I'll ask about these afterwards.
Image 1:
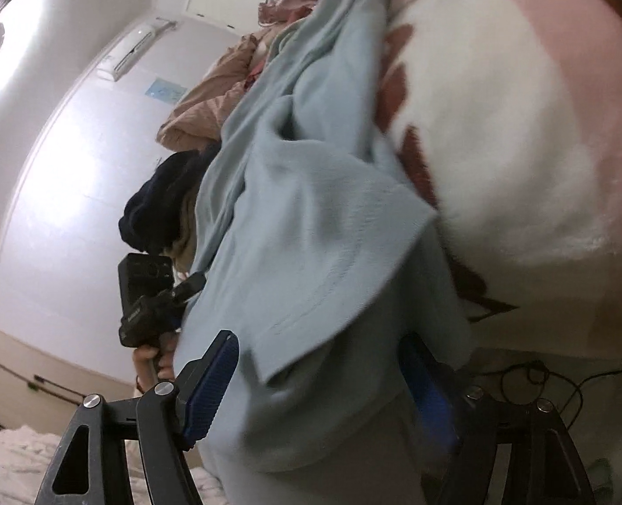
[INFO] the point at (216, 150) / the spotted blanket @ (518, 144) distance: 22 in
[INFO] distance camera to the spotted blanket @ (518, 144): 2 in
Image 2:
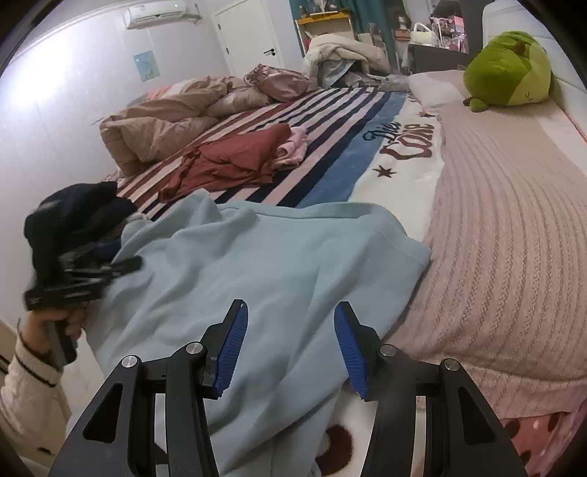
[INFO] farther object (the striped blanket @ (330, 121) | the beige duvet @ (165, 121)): the beige duvet
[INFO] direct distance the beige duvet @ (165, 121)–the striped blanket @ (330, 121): 25 in
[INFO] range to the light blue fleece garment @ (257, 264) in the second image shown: 9 in
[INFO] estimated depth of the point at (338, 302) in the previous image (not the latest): 3 in
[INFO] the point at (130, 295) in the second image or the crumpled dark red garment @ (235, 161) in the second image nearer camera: the point at (130, 295) in the second image
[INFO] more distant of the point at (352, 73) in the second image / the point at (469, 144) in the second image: the point at (352, 73) in the second image
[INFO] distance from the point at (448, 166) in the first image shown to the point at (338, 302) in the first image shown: 2 in
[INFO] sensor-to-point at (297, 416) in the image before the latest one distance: 3 in
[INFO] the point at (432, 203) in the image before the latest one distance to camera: 3 in
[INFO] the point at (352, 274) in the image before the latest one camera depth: 3 in
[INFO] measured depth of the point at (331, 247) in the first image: 3 in
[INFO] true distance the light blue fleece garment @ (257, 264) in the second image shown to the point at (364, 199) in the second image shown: 6 in
